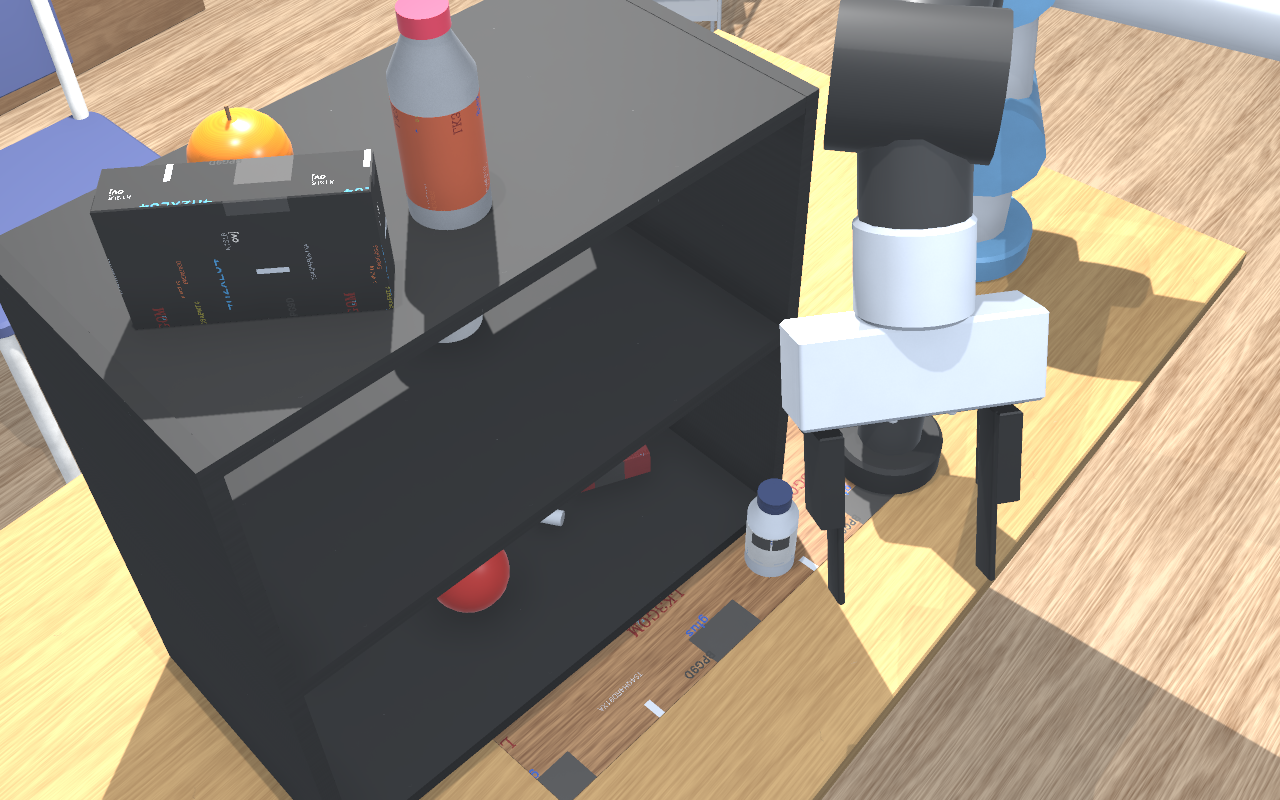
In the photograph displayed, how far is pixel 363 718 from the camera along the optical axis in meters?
1.111

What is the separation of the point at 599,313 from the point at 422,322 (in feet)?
1.117

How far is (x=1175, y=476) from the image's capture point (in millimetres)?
2445

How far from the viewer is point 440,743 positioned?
3.591 ft

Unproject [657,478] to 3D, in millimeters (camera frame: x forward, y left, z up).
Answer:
(1281, -16, -74)

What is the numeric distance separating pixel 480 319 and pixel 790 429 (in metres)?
0.376

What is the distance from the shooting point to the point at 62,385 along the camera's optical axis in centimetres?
86.3

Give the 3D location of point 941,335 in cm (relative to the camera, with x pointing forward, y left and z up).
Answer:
(72.7, -16.0, 3.4)

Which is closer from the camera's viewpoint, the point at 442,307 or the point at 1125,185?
the point at 442,307

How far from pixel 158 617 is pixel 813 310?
72.8cm

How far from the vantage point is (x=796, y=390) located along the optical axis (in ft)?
2.394

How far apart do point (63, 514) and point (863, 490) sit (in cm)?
75.0

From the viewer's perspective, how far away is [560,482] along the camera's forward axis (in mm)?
992

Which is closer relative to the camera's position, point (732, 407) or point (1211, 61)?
point (732, 407)

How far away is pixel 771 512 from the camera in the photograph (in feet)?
3.817

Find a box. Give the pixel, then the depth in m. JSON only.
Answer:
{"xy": [246, 238], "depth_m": 0.747}

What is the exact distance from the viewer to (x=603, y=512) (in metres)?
1.254

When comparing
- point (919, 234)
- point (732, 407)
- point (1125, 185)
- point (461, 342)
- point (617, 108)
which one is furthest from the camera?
point (1125, 185)
